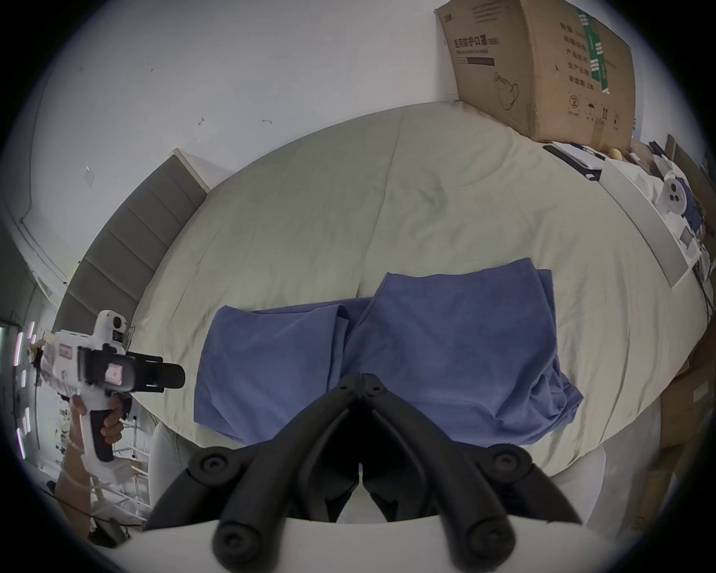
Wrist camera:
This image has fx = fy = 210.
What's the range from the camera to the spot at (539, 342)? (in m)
0.132

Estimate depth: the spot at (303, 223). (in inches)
14.4

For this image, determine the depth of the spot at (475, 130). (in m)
0.411

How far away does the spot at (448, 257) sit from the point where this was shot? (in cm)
23.6

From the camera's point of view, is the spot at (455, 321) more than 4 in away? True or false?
true

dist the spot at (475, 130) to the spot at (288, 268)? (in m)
0.587

